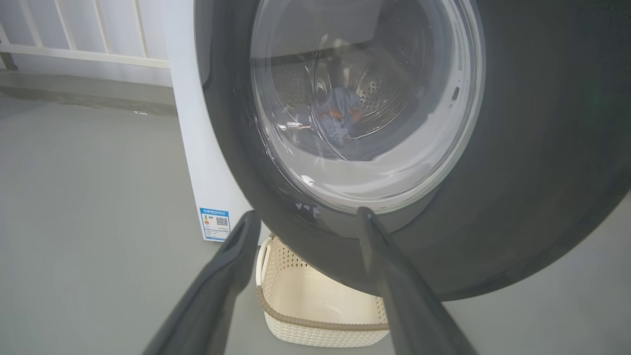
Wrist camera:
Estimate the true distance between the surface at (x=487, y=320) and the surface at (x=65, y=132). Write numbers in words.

one thousand five hundred thirty-four millimetres

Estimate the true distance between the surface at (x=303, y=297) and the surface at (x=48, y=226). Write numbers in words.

six hundred eighty-one millimetres

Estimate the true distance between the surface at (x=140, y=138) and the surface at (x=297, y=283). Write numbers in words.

eight hundred sixty-seven millimetres

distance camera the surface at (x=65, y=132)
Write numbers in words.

nine hundred fifteen millimetres

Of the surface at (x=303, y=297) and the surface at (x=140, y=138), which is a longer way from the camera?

the surface at (x=140, y=138)

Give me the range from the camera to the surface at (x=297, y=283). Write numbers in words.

five hundred seventy-seven millimetres

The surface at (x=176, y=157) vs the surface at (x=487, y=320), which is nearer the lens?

the surface at (x=487, y=320)

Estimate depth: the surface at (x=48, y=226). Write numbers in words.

five hundred eighty-three millimetres

